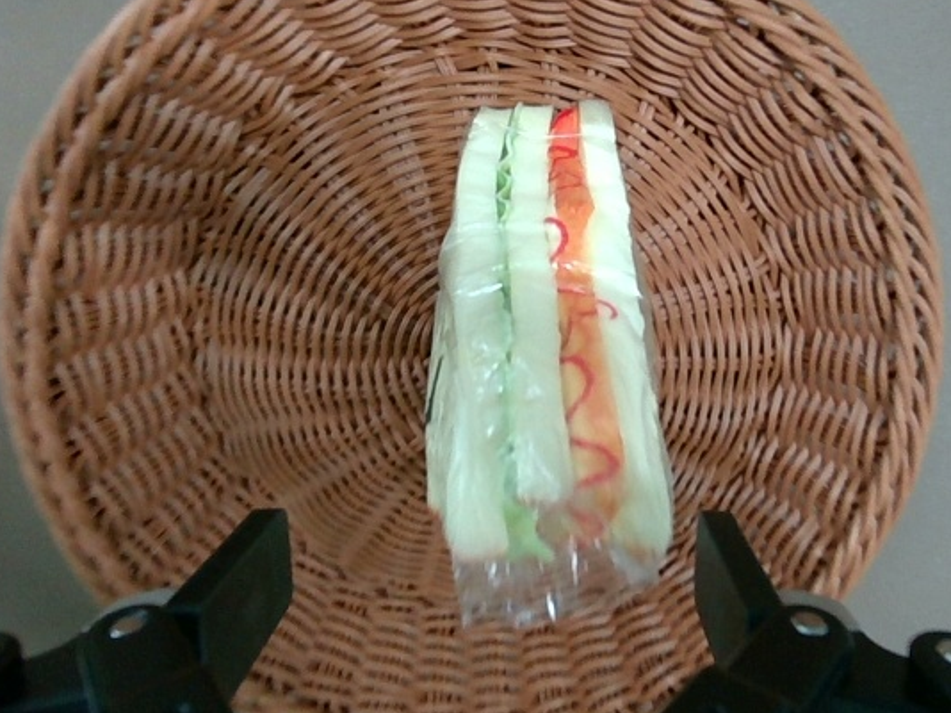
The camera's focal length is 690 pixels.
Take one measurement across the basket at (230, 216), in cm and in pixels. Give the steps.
Real size ≈ 28.4 cm
Edges: (2, 292), (939, 292)
Apparent size = 939 - 2 = 937 px
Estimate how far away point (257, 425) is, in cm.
26.1
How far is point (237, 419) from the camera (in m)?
0.262
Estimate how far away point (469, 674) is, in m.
0.264
